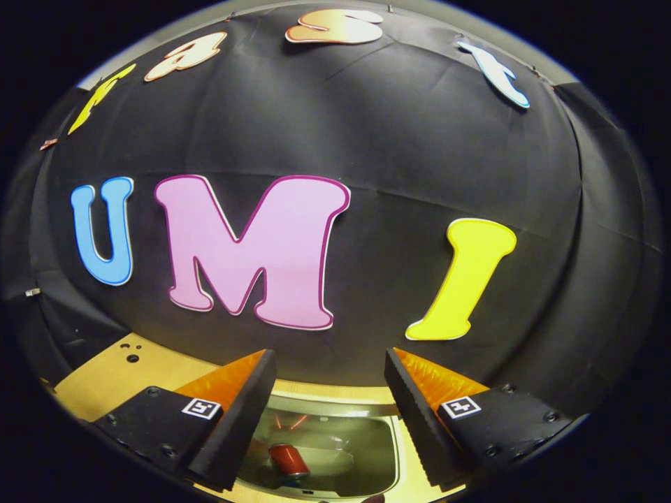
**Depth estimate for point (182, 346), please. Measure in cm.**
49.0 centimeters or so.

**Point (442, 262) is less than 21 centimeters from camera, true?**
No.

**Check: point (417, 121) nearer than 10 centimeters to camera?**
No.

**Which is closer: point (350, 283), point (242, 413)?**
Pretty sure it's point (242, 413).

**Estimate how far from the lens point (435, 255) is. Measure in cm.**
34.1 centimeters.

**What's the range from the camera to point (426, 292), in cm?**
Roughly 36.6 centimeters from the viewpoint.

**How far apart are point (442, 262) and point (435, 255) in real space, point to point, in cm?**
Close to 2.1 centimeters.

